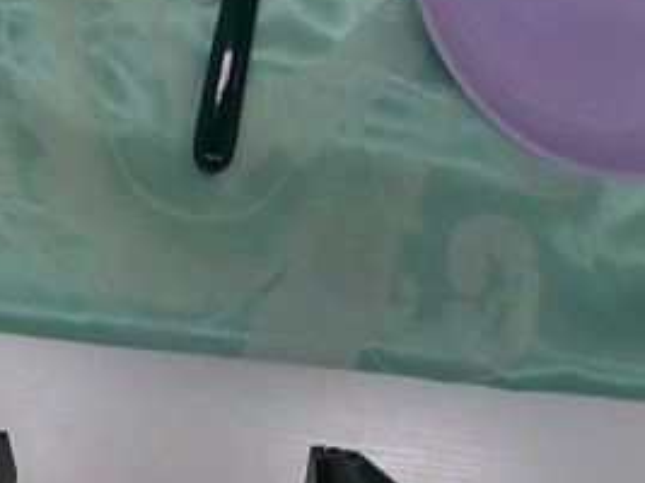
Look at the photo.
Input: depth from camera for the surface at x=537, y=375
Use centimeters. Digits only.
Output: 39.1
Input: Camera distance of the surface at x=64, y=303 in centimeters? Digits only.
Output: 34.2
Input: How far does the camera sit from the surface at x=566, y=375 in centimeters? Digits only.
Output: 39.4
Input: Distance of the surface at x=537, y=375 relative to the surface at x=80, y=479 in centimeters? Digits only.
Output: 18.8
